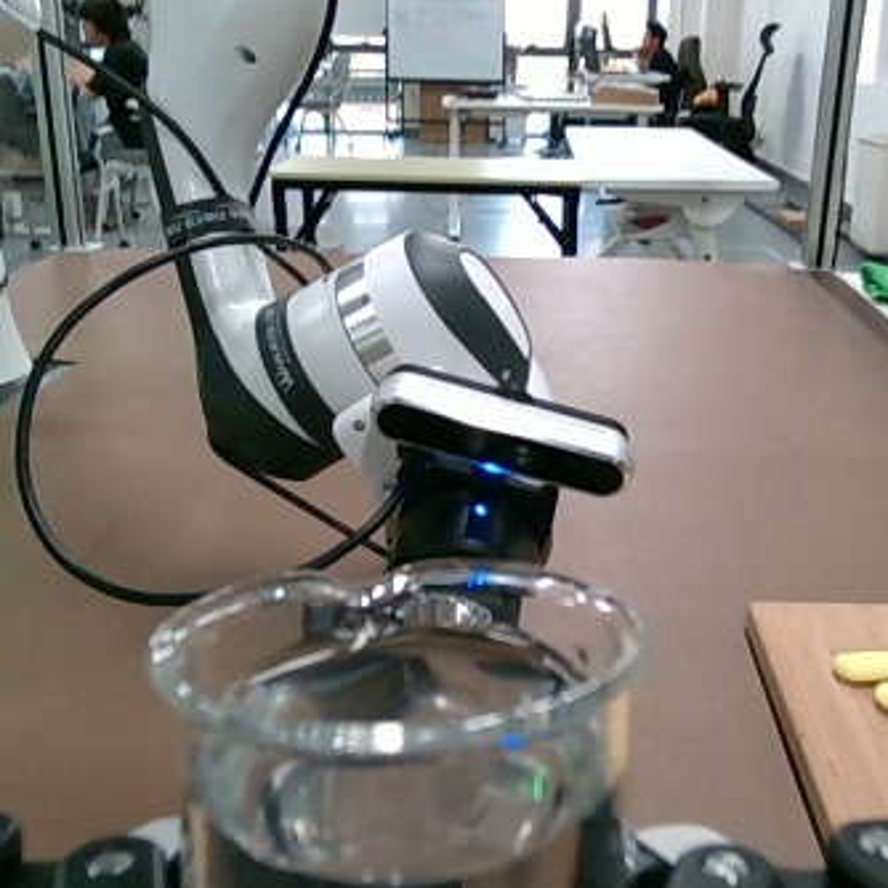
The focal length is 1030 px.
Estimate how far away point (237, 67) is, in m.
0.52
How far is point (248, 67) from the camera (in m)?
0.52
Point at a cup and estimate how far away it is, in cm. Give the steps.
Position in the image: (408, 737)
Endpoints: (190, 796), (612, 796)
Apparent span = 612 − 190 = 422 px
Physical span ≈ 4.2 cm
Distance = focal length × physical span / apparent span = 1030 × 4.2 / 422 = 10.3 cm
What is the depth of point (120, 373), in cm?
103.3
